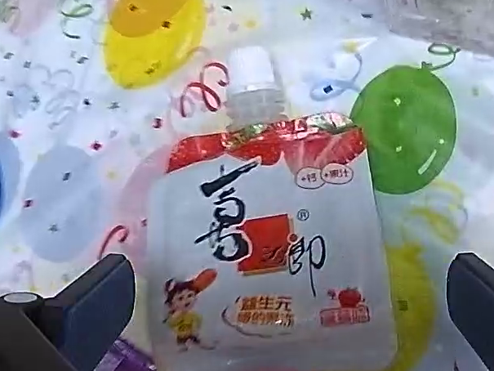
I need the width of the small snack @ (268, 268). Probably around 6.8 cm.
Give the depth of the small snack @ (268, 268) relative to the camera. It's roughly 16.8 cm from the lens.
